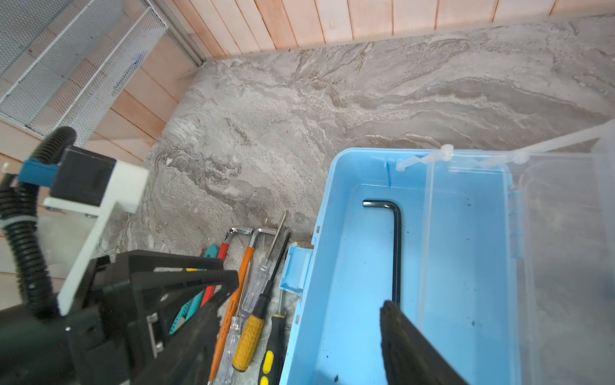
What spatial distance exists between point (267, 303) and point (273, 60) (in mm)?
473

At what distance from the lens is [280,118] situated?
0.429m

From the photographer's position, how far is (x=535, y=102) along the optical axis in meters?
0.281

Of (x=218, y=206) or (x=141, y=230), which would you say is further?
(x=141, y=230)

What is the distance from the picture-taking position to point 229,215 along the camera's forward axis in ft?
1.251

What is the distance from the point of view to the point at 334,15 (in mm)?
442

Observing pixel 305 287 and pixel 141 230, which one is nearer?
pixel 305 287

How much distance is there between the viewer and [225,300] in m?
0.190

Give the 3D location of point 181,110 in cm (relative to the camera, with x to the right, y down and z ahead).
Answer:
(-33.9, -20.6, 58.2)

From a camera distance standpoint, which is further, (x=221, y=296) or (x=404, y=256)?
(x=404, y=256)

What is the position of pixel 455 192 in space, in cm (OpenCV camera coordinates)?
(16.6, -0.1, 26.6)

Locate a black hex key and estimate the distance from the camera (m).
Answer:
(395, 254), 0.262 m

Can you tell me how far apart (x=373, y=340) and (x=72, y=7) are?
2.485 ft

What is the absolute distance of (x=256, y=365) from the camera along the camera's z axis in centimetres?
27.6

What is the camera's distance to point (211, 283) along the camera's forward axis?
18.0 centimetres

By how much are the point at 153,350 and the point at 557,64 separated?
1.598 feet

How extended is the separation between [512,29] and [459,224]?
0.926 ft

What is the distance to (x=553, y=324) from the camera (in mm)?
208
